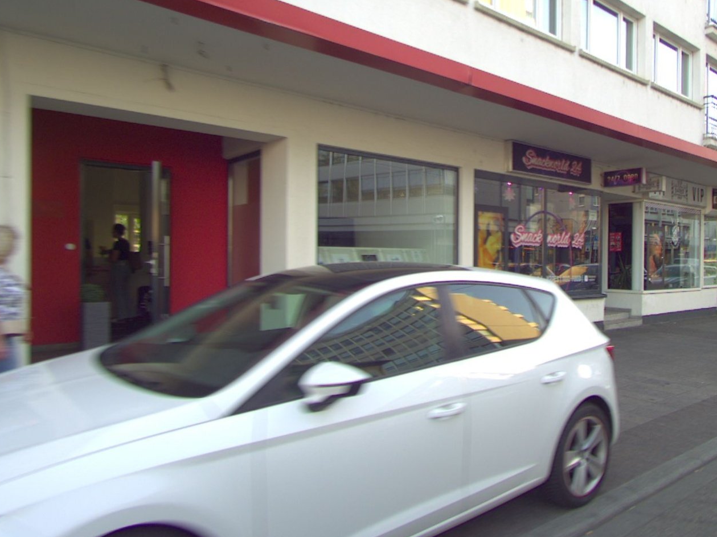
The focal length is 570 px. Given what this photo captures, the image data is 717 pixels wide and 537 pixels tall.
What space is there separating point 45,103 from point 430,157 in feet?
15.8

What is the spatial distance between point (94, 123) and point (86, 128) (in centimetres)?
12

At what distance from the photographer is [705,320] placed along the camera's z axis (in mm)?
12865

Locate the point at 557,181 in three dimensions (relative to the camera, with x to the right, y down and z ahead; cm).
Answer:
(370, -156, 1022)

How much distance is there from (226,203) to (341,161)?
355cm

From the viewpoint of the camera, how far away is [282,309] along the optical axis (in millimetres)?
2636

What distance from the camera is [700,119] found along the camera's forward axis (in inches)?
544

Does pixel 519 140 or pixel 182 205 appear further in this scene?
pixel 519 140

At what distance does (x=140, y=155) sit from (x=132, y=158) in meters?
0.11

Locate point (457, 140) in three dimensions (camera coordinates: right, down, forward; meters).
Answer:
(1.54, -1.91, 8.61)

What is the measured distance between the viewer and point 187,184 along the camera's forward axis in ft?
26.8

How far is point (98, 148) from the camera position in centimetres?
749

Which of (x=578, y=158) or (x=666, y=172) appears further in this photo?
(x=666, y=172)

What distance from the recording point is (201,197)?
27.2 feet

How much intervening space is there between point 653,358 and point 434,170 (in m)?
4.38

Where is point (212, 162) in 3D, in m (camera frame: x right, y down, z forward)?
(-2.10, -1.48, 8.39)

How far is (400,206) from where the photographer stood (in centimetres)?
997

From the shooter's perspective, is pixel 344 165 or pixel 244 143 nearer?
pixel 244 143

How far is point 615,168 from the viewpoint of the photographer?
10.8m

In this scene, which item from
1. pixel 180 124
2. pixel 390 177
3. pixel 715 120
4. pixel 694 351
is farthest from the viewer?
pixel 715 120

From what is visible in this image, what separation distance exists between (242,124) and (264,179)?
3.16 ft

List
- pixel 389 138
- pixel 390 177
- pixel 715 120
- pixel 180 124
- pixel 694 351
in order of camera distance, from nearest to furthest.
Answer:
1. pixel 180 124
2. pixel 389 138
3. pixel 694 351
4. pixel 390 177
5. pixel 715 120

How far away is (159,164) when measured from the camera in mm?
7973
